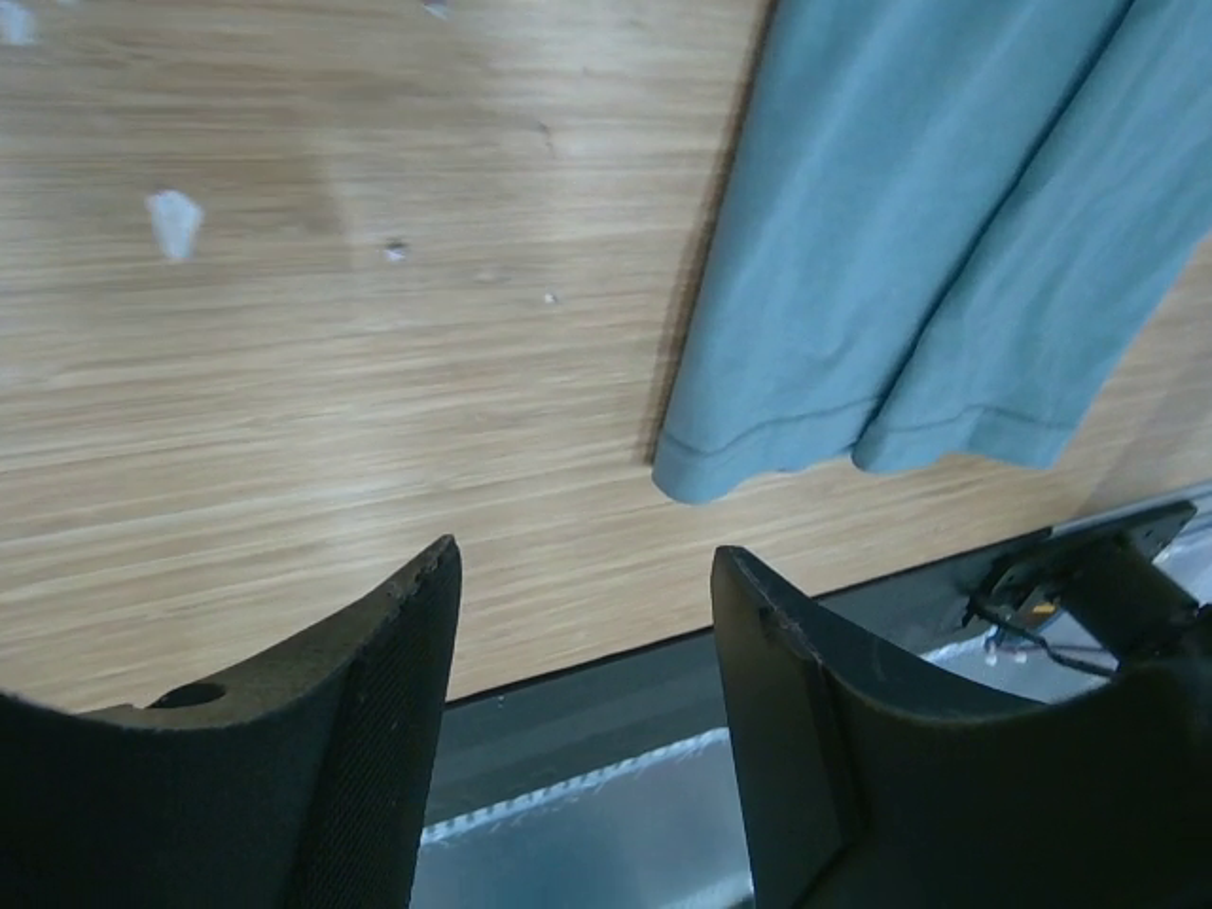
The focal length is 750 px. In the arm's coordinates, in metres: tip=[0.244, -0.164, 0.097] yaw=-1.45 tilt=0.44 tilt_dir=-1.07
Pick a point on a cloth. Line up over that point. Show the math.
Cloth: pixel (970, 194)
Spot straight below the gripper: (472, 341)
Gap right in the picture ≈ 0.171 m
Gap up in the picture ≈ 0.017 m
Picture right, in the arm's axes = (cos(yaw), sin(yaw)) = (cos(-1.45), sin(-1.45)) = (0.121, -0.993)
Picture up, in the arm's axes = (-sin(yaw), cos(yaw)) = (0.993, 0.121)
Move = gap right * picture right + gap up * picture up = 0.171 * (0.121, -0.993) + 0.017 * (0.993, 0.121) = (0.038, -0.168) m
New position = tip + move = (0.244, -0.164) + (0.038, -0.168) = (0.282, -0.332) m
Distance to move = sqrt(0.038^2 + (-0.168)^2) = 0.172 m
Lined up to begin with (within 0.02 m)? 0.172 >= 0.02, so no
